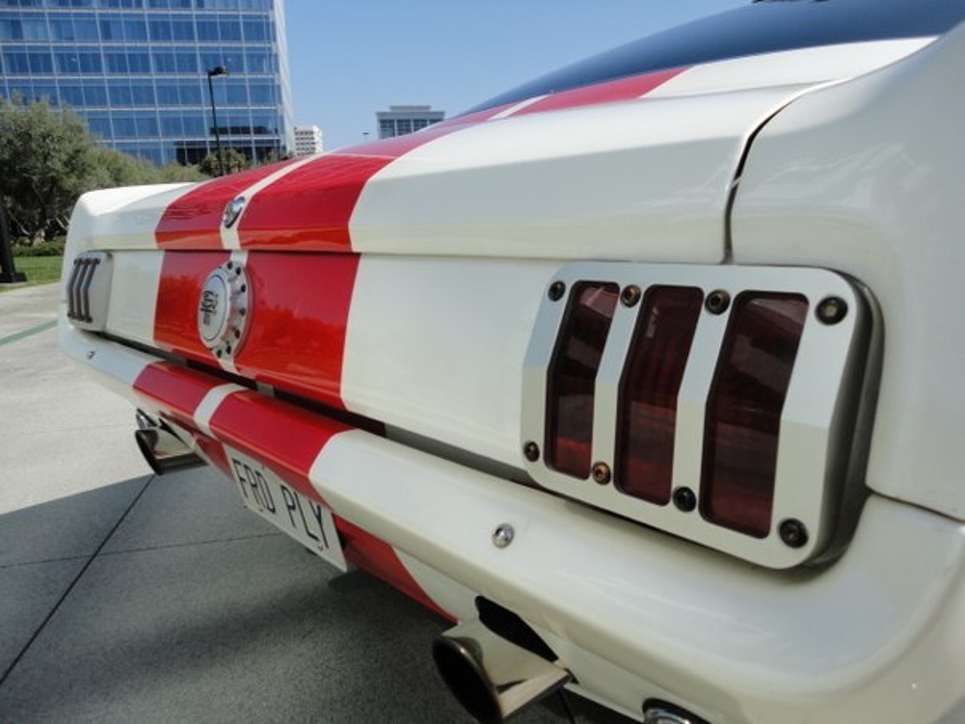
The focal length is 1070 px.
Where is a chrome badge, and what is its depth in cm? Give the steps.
Location: (224, 309)
Edge pixels: (219, 358), (229, 261)
Size in pixels = √((229 − 219)² + (358 − 261)²) = 98 px
Physical size ≈ 12.4 cm
Distance = focal length × physical size / size in pixels = 1070 × 12.4 / 98 = 135.4 cm
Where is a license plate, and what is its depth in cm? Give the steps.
Location: (286, 509)
Edge pixels: (226, 451), (347, 566)
Size in pixels = √((347 − 226)² + (566 − 451)²) = 167 px
Physical size ≈ 21.5 cm
Distance = focal length × physical size / size in pixels = 1070 × 21.5 / 167 = 137.8 cm
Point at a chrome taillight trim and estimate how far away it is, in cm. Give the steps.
Location: (799, 416)
Edge pixels: (528, 358), (863, 432)
Size in pixels = √((863 − 528)² + (432 − 358)²) = 343 px
Physical size ≈ 25.8 cm
Distance = focal length × physical size / size in pixels = 1070 × 25.8 / 343 = 80.5 cm
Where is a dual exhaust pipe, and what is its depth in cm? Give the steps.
Location: (163, 446)
Edge pixels: (138, 425), (195, 467)
Size in pixels = √((195 − 138)² + (467 − 425)²) = 71 px
Physical size ≈ 11.7 cm
Distance = focal length × physical size / size in pixels = 1070 × 11.7 / 71 = 176.3 cm
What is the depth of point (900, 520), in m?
0.769
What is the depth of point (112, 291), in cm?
172.0
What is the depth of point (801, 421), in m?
0.790
